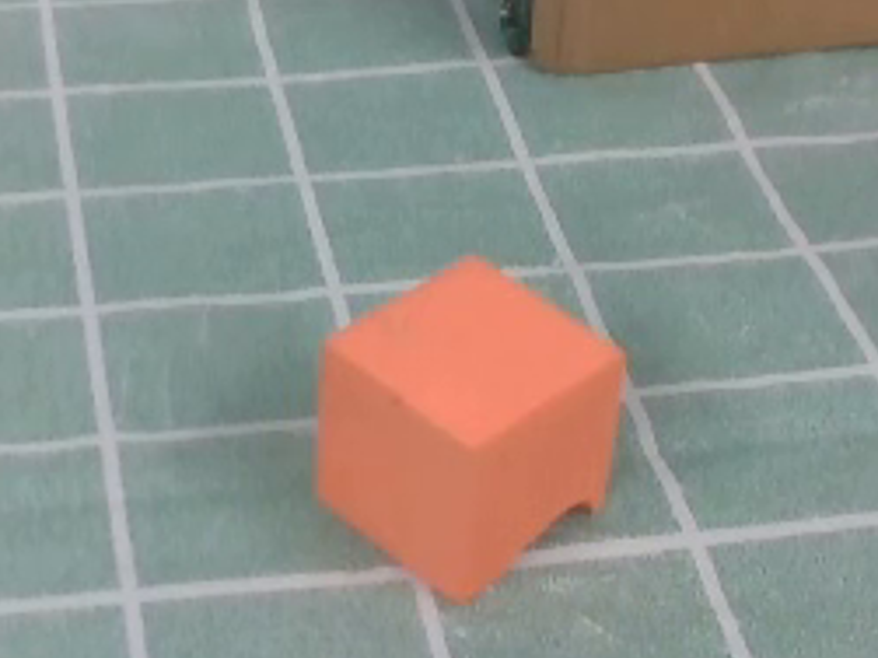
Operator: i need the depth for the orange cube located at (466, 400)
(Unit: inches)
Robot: around 13.1 in
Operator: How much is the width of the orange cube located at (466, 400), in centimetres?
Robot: around 5.0 cm
